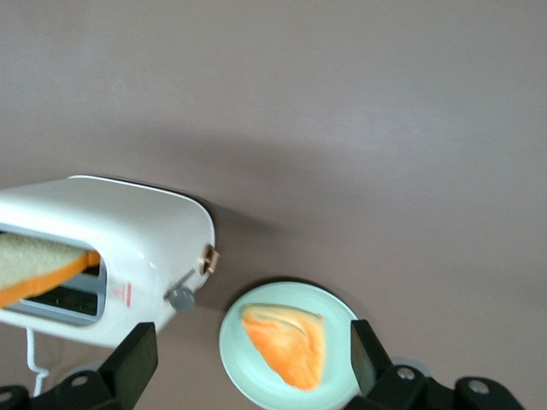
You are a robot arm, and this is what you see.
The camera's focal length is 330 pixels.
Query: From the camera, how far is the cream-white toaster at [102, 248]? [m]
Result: around 0.290 m
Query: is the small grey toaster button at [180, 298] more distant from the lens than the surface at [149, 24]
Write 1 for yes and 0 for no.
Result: 0
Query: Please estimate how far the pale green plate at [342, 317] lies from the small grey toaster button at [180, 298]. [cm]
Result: around 22.9 cm
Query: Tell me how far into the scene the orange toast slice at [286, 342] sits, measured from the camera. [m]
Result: around 0.413 m
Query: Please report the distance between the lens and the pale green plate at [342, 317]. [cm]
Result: around 44.0 cm
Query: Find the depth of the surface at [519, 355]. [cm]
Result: around 42.6 cm
